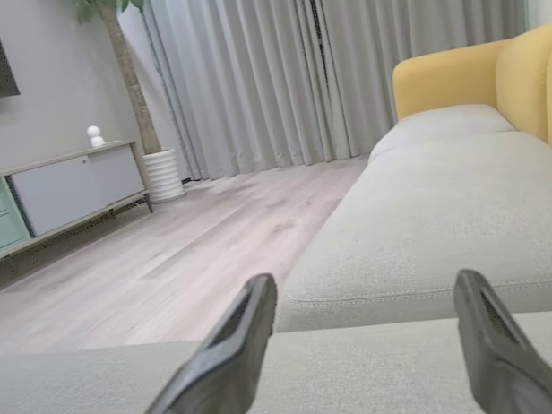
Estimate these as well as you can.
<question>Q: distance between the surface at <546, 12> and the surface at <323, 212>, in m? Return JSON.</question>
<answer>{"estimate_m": 1.764}</answer>
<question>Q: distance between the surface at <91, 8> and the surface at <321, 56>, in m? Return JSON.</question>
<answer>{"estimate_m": 1.631}</answer>
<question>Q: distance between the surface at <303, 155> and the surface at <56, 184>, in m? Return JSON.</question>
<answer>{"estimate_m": 1.925}</answer>
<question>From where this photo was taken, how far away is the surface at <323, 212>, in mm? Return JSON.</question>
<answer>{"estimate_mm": 2230}</answer>
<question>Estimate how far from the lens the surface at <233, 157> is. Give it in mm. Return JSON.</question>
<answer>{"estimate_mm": 4116}</answer>
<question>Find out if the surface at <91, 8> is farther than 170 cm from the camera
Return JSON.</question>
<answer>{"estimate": true}</answer>
